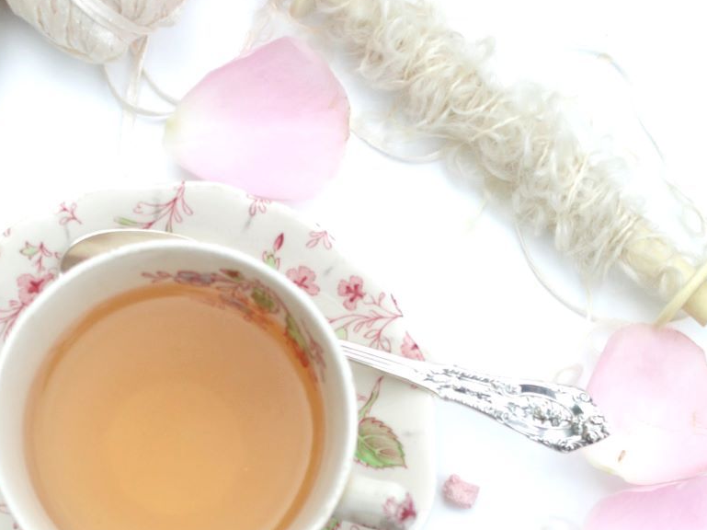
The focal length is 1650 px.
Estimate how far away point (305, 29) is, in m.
0.479
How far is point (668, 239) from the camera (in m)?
0.474
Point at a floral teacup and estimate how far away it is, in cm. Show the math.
Pixel: (239, 289)
Edges: (5, 347), (389, 489)
Size in the image = sqrt((389 - 5)^2 + (489 - 347)^2) = 409 px
Real size ≈ 9.7 cm
Depth = focal length * real size / size in the image = 1650 * 9.7 / 409 = 39.1 cm
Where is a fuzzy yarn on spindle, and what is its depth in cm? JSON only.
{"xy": [485, 119], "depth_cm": 46.9}
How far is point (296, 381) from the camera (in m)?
0.418
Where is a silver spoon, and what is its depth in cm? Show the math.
Pixel: (456, 385)
Edges: (79, 238), (604, 436)
Size in the image = sqrt((604 - 79)^2 + (436 - 238)^2) = 561 px
Real size ≈ 15.0 cm
Depth = focal length * real size / size in the image = 1650 * 15.0 / 561 = 44.1 cm
